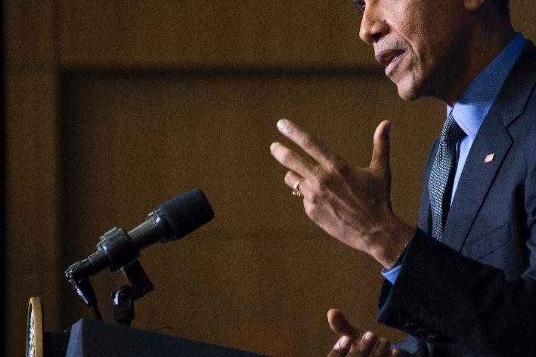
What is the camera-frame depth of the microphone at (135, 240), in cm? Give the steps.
Opposite edges: (64, 275), (210, 201)
Physical size parallel to the image plane: about 18.7 cm
Apparent size = sqrt((210 - 64)^2 + (275 - 201)^2) = 164 px
Focal length: about 5050 px
Depth = focal length * physical size / apparent size = 5050 * 18.7 / 164 = 575.8 cm
